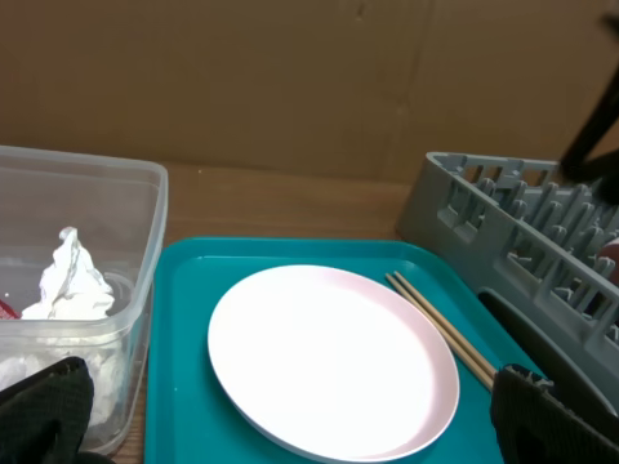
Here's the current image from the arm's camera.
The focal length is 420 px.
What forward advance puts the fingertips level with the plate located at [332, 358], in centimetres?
17.6 centimetres.
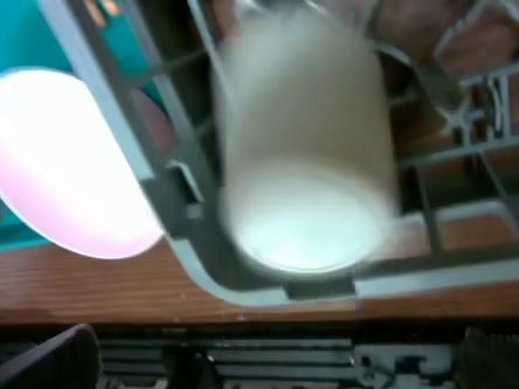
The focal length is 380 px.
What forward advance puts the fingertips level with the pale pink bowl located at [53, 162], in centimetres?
17.0 centimetres.
